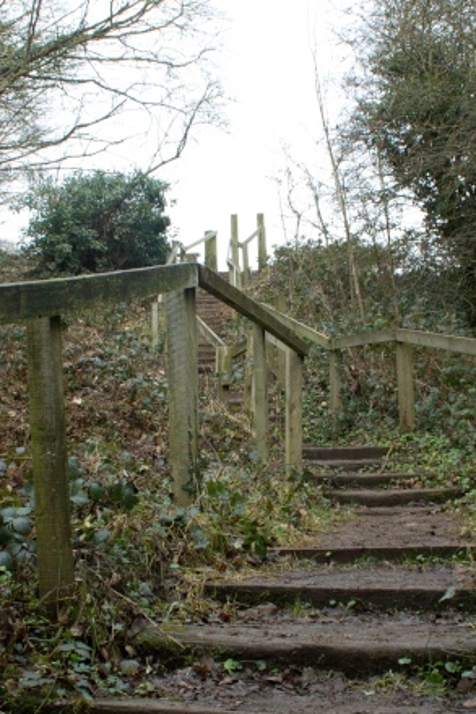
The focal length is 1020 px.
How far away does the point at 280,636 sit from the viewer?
314 centimetres

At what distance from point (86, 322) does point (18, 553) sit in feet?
35.3

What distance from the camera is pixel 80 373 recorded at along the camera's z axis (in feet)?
31.1

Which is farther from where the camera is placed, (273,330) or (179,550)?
(273,330)

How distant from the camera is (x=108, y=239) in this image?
19.7 m

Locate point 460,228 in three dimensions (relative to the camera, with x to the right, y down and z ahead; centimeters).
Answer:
(274, -158, 1254)

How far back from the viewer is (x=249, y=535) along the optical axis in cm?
415

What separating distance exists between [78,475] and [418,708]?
1.60 m

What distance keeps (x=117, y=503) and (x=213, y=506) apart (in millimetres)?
556

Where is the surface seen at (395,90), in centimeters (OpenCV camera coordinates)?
(192, -324, 1238)

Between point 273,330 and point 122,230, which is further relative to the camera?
point 122,230

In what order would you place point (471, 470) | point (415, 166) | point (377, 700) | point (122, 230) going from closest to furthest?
point (377, 700) → point (471, 470) → point (415, 166) → point (122, 230)

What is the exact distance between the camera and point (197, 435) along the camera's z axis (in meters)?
4.20

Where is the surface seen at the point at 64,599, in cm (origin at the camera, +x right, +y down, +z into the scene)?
(-50, 69, 294)

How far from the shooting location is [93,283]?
3.17m

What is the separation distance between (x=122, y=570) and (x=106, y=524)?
0.32 meters

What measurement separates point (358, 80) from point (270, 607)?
442 inches

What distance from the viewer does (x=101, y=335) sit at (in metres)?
12.7

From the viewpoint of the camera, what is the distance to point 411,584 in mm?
3572

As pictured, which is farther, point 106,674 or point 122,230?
point 122,230

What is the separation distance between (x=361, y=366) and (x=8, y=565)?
355 inches

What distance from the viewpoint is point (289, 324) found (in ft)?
30.1

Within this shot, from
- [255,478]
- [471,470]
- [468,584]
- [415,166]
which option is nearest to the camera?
[468,584]
